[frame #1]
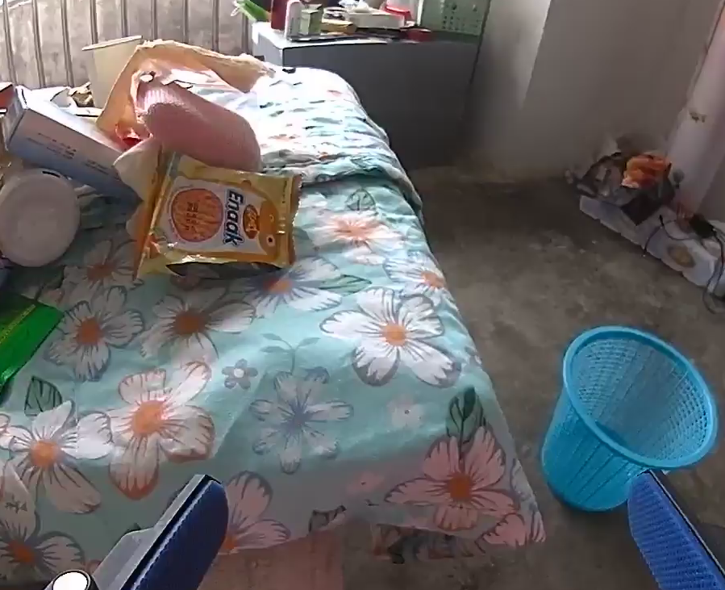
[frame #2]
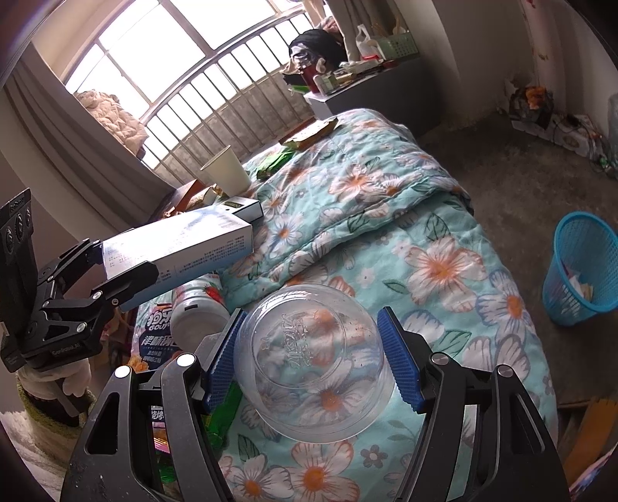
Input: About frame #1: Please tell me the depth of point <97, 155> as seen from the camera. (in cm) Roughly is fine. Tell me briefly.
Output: Looks like 30 cm.
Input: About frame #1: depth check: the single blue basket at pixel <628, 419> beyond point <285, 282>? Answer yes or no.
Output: Yes.
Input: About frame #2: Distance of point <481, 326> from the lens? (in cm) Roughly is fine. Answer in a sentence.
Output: I'd say 13 cm.
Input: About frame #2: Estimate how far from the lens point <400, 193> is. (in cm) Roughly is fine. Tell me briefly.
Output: About 22 cm from the camera.
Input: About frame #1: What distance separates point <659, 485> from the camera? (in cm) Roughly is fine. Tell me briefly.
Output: 8 cm, roughly.
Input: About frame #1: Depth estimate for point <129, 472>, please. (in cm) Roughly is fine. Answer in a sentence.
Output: Point <129, 472> sits about 20 cm away.
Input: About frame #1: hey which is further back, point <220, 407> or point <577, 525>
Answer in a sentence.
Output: Point <577, 525> is the more distant one.
